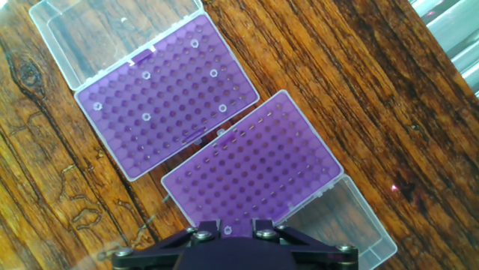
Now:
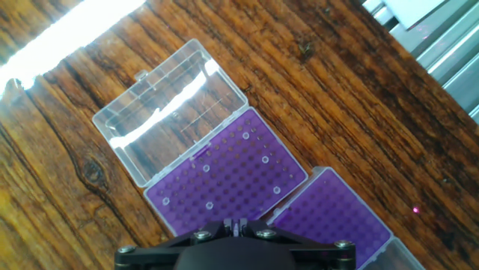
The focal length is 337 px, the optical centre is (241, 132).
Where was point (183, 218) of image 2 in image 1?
[116, 128]
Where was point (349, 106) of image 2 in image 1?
[320, 34]
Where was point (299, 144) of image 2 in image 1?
[260, 71]
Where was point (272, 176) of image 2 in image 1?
[220, 93]
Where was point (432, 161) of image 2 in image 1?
[402, 104]
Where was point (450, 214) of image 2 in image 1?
[413, 163]
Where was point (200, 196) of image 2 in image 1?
[138, 106]
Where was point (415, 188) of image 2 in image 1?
[379, 132]
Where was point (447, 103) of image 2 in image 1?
[427, 42]
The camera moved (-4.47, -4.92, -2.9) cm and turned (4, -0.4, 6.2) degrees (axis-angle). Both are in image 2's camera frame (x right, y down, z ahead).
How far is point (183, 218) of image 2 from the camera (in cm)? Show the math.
Same point in image 1: (116, 128)
Lens distortion: small
Corrected for the turn = (116, 128) rotated by (-4, 0.4, -6.2) degrees = (120, 165)
Shift in x = 120 − 183 = -63 px
Pixels from centre = 120 − 241 = -121 px
Depth = (focal length × move right − pixels from centre × move ahead) ÷ shift = (337 × (-4.47) − (-121) × (-2.9)) ÷ (-63) = (-1506.39 − 350.9) ÷ (-63) = -1857.29 ÷ (-63) = 29.5 cm
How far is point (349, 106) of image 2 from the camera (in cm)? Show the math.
Same point in image 1: (320, 34)
Lens distortion: small
Corrected for the turn = (320, 34) rotated by (-4, 0.4, -6.2) degrees = (311, 51)
Shift in y = 51 − 106 = -55 px
Pixels from centre = 51 − 132 = -81 px
Depth = (focal length × move down − pixels from centre × move ahead) ÷ shift = (337 × (-4.92) − (-81) × (-2.9)) ÷ (-55) = (-1658.04 − 234.9) ÷ (-55) = -1892.94 ÷ (-55) = 34.4 cm
